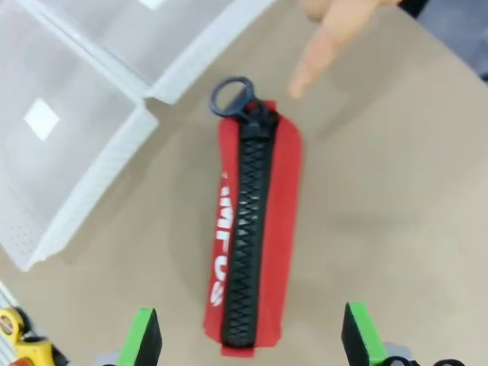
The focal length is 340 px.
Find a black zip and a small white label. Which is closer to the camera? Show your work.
Black zip: pixel (257, 130), depth ≈ 25.9 cm
Small white label: pixel (41, 118), depth ≈ 37.0 cm
Comparison: 25.9 < 37.0
Closer: black zip
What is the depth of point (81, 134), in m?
0.364
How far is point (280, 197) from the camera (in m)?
0.275
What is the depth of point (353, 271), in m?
0.340
